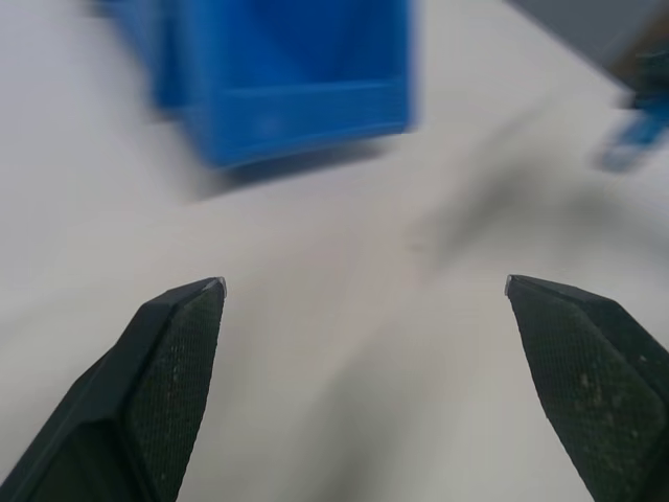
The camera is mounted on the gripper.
From the lens, the surface at 223,191 is about 199 mm away.
Comparing the surface at 199,283 and the surface at 92,404, the more distant object is the surface at 199,283.
From the lens, the surface at 396,72 is about 229 mm away.
Measured from the camera, the surface at 613,407 is 66 mm away.
By my estimate, the surface at 581,405 is 73 mm from the camera.
The surface at 202,406 has a depth from the camera of 86 mm.
Between the surface at 202,406 and the surface at 581,405, the distance is 73 mm.
